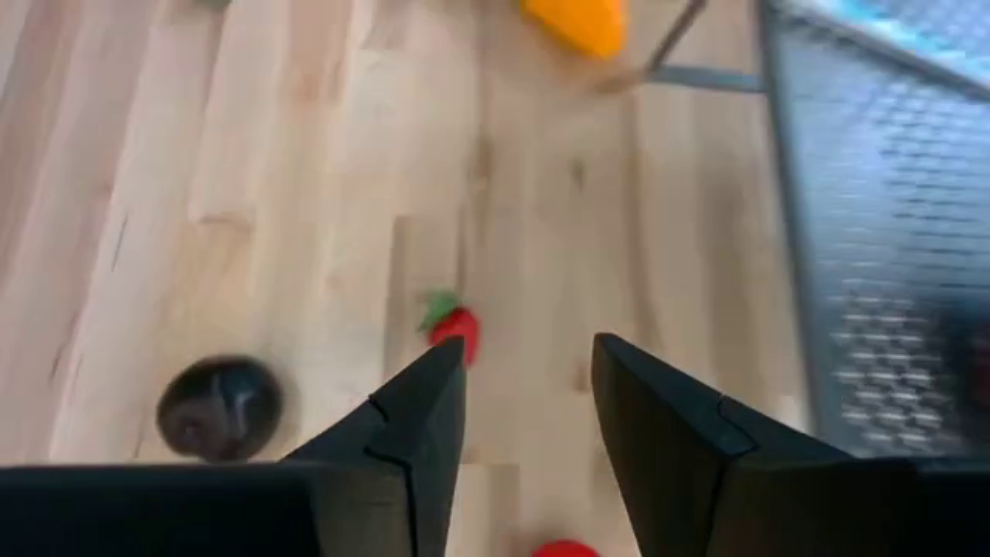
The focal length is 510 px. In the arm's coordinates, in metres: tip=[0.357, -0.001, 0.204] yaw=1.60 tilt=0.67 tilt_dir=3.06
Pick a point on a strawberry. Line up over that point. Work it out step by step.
Strawberry: at (449, 322)
Spot straight below the gripper: (479, 408)
Gap right in the image ≈ -0.020 m
Gap up in the image ≈ 0.048 m
Image right, in the arm's axes = (cos(yaw), sin(yaw)) = (cos(1.60), sin(1.60)) = (-0.029, 1.000)
Image up, in the arm's axes = (-sin(yaw), cos(yaw)) = (-1.000, -0.029)
Move = gap right · image right + gap up · image up = -0.020 · (-0.029, 1.000) + 0.048 · (-1.000, -0.029) = (-0.047, -0.021) m
Goal = tip + move = (0.357, -0.001) + (-0.047, -0.021) = (0.310, -0.022) m
Length of the move = √((-0.047)² + (-0.021)²) = 0.051 m
Lined up to begin with (within 0.02 m)? 0.051 ≥ 0.02, so no
